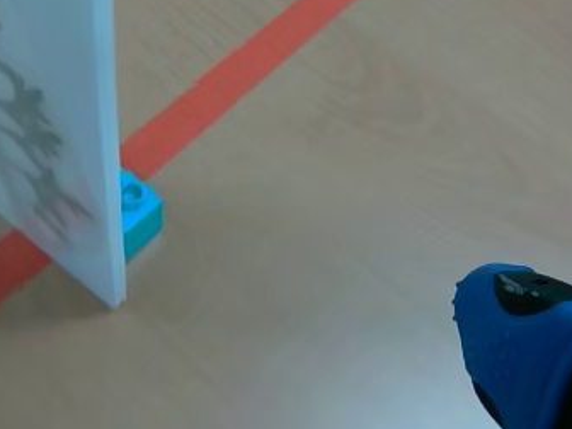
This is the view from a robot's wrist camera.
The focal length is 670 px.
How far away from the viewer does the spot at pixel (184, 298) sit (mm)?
241

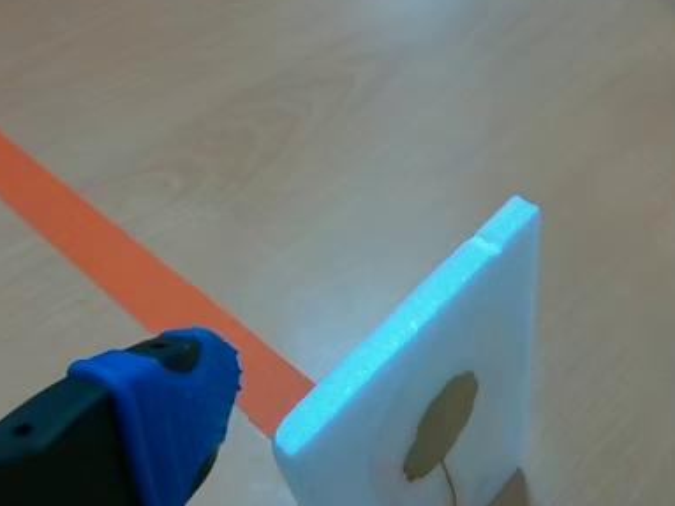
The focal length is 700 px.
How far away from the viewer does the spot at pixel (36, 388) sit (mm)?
204

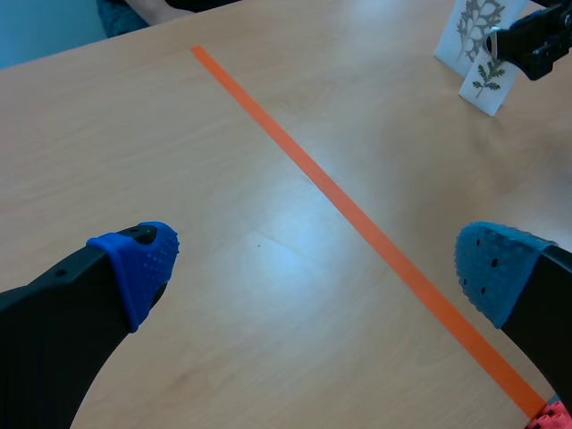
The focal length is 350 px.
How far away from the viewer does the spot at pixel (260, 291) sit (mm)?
314

